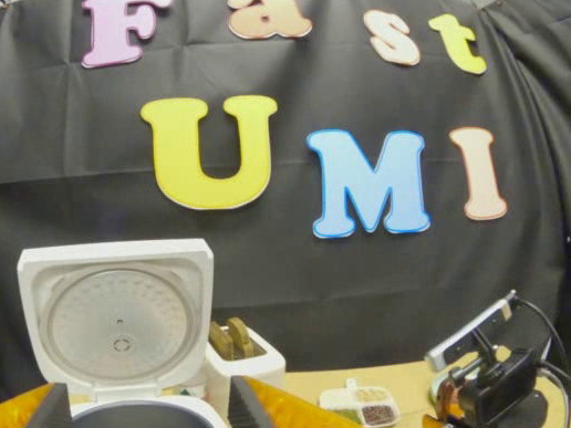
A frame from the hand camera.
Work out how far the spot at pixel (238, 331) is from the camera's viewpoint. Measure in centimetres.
around 66.8cm
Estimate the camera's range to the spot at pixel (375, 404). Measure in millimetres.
around 627mm
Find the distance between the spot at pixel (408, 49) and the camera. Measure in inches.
around 40.7in
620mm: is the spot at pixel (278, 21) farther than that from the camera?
yes
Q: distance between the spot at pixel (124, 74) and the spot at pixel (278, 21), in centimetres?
around 51.3cm
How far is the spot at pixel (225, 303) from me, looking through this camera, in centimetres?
around 89.4cm
